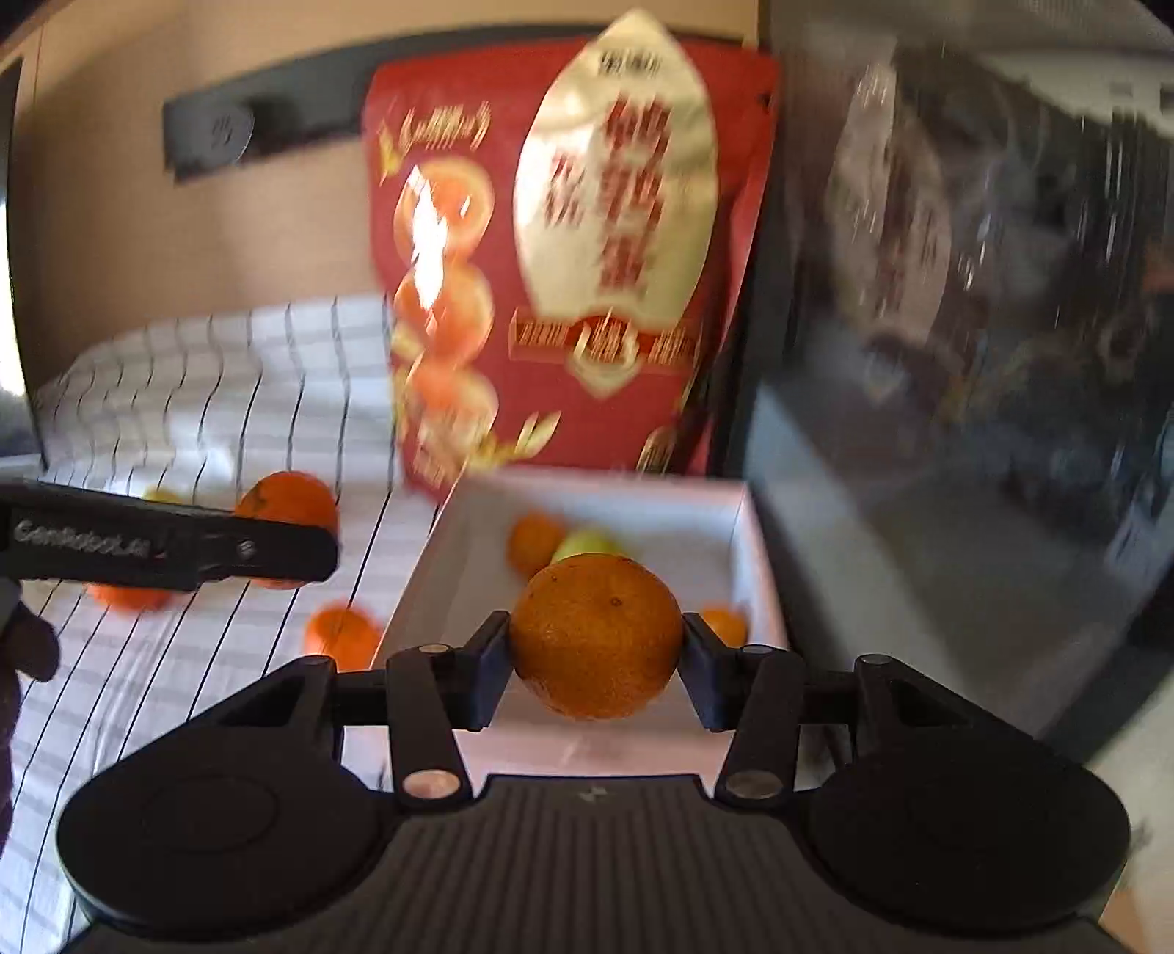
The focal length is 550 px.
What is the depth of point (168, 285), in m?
0.383
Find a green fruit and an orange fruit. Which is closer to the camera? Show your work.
Green fruit: pixel (588, 538), depth ≈ 33.2 cm
Orange fruit: pixel (596, 630), depth ≈ 10.9 cm
Comparison: 10.9 < 33.2
Closer: orange fruit
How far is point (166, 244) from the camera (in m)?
0.360
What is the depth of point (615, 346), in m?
0.327
